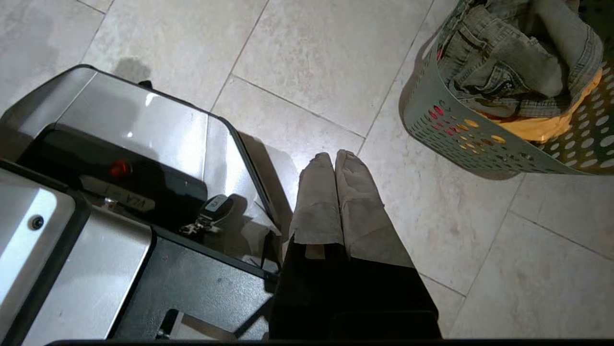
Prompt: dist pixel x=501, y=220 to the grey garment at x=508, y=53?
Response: The distance separating pixel x=501, y=220 and the grey garment at x=508, y=53 is roughly 337 millimetres.

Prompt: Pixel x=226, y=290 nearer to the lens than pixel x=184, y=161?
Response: yes

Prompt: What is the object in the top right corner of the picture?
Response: A laundry basket with clothes

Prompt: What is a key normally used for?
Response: It is used to open or close a lock.

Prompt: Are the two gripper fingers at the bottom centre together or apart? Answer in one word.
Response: Together

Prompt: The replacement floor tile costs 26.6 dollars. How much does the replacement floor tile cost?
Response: 26.6 dollars

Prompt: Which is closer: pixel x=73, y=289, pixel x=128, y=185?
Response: Between pixel x=73, y=289 and pixel x=128, y=185, the one that comes first in depth is pixel x=73, y=289.

